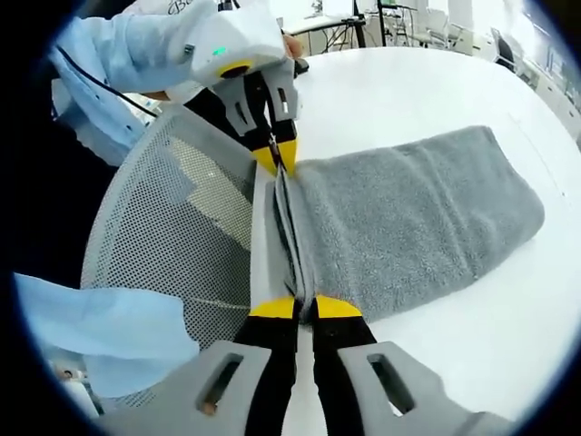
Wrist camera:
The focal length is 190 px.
Which is nearest the camera out of the spot at pixel (x=418, y=170) and the spot at pixel (x=149, y=260)?
the spot at pixel (x=149, y=260)
Depth to the spot at pixel (x=221, y=248), please.
214 millimetres
How far apart are the spot at pixel (x=358, y=288) and the spot at pixel (x=221, y=248) in real space, point to point?
160 millimetres
Which is closer: the spot at pixel (x=226, y=312), the spot at pixel (x=358, y=288)?
the spot at pixel (x=358, y=288)
Quick check: how far is the spot at pixel (x=362, y=252) from the spot at pixel (x=418, y=170)?
116 millimetres
